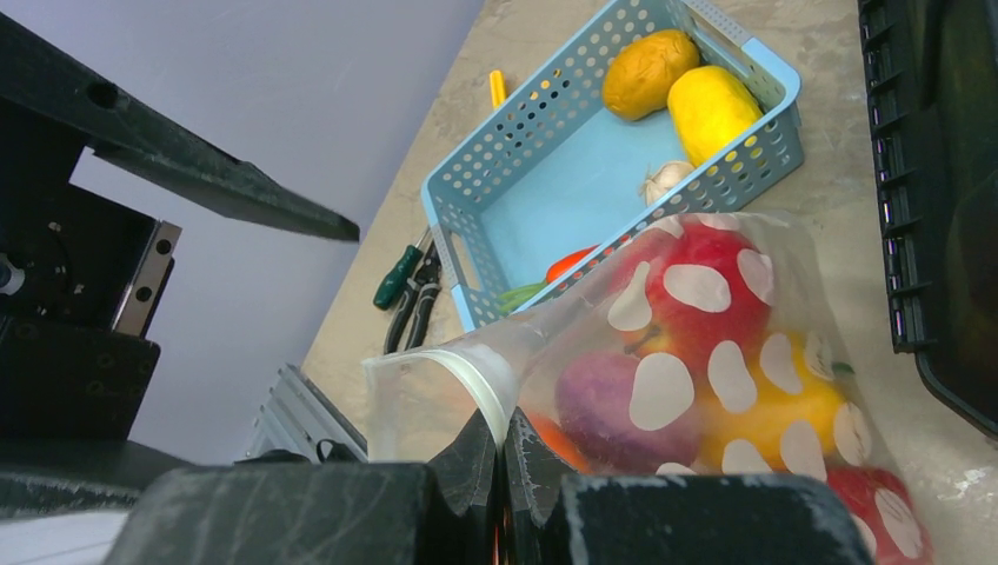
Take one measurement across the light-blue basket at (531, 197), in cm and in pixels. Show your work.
True span ~ 31.4 cm
Edges: (429, 222), (778, 57)
Span in pixels = sqrt((778 - 429)**2 + (222 - 57)**2) = 386 px
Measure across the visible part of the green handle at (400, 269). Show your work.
True span ~ 8.6 cm
Edges: (379, 308), (414, 246)
Span in pixels = sqrt((414 - 379)**2 + (308 - 246)**2) = 71 px
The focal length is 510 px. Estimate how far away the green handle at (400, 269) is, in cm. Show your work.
Depth = focal length * true span / span in pixels = 510 * 8.6 / 71 = 61.8 cm
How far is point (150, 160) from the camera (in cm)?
15.3
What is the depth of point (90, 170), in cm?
53.0
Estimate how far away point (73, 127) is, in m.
0.148
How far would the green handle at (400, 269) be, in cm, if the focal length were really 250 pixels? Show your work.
Depth = focal length * true span / span in pixels = 250 * 8.6 / 71 = 30.3 cm
